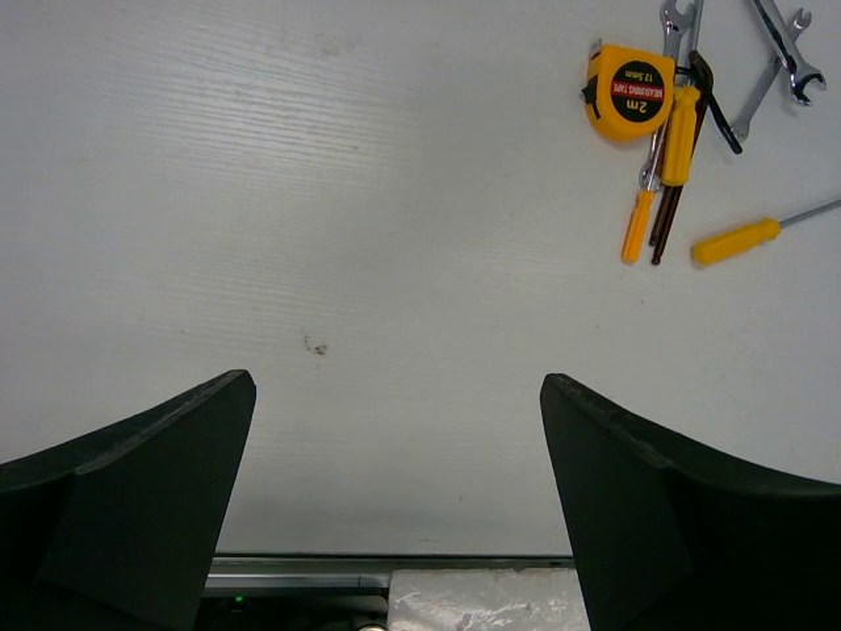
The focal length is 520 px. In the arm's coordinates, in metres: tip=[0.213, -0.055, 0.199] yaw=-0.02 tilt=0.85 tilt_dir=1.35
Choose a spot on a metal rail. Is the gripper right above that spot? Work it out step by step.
Metal rail: pixel (304, 569)
Spot straight below the gripper: (343, 333)
Error right in the picture: about -0.026 m
Error up in the picture: about -0.160 m
Picture right, in the arm's axes = (cos(yaw), sin(yaw)) = (cos(-0.02), sin(-0.02)) = (1.000, -0.020)
Picture up, in the arm's axes = (-sin(yaw), cos(yaw)) = (0.020, 1.000)
Move = error right * picture right + error up * picture up = -0.026 * (1.000, -0.020) + (-0.160) * (0.020, 1.000) = (-0.029, -0.159) m
Target = tip + move = (0.213, -0.055) + (-0.029, -0.159) = (0.184, -0.214) m
Length of the move = sqrt((-0.029)^2 + (-0.159)^2) = 0.162 m
Lined up (within 0.02 m)? 0.162 >= 0.02, so no
